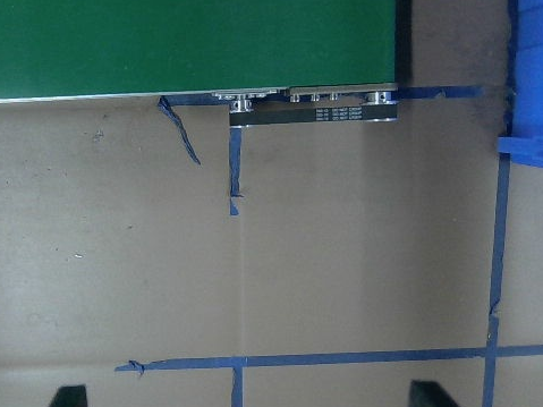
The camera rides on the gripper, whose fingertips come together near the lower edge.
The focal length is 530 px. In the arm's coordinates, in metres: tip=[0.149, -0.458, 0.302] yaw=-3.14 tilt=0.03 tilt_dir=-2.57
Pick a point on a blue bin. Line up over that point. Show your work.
Blue bin: pixel (537, 142)
Spot straight below the gripper: (211, 237)
Error right in the image ≈ 0.253 m
Error up in the image ≈ 0.078 m
Image right, in the arm's axes = (cos(yaw), sin(yaw)) = (cos(-3.14), sin(-3.14)) = (-1.000, -0.002)
Image up, in the arm's axes = (-sin(yaw), cos(yaw)) = (0.002, -1.000)
Move = error right × image right + error up × image up = 0.253 × (-1.000, -0.002) + 0.078 × (0.002, -1.000) = (-0.253, -0.079) m
Target = tip + move = (0.149, -0.458) + (-0.253, -0.079) = (-0.104, -0.537) m
Length of the move = √((-0.253)² + (-0.079)²) = 0.265 m
Lined up before the move (within 0.02 m)? 0.265 ≥ 0.02, so no
